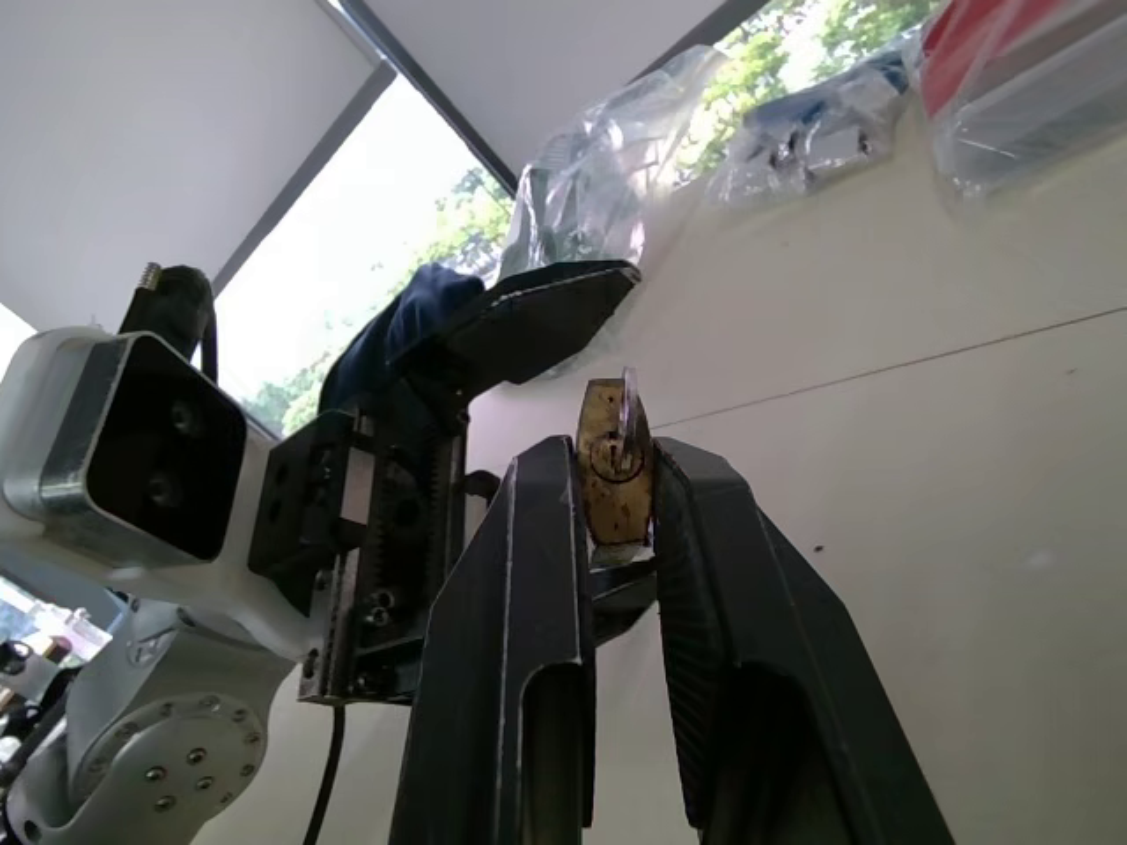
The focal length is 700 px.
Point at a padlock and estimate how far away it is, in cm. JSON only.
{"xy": [615, 465], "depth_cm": 9.7}
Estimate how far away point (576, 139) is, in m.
0.620
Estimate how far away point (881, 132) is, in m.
0.419
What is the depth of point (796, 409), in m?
0.318
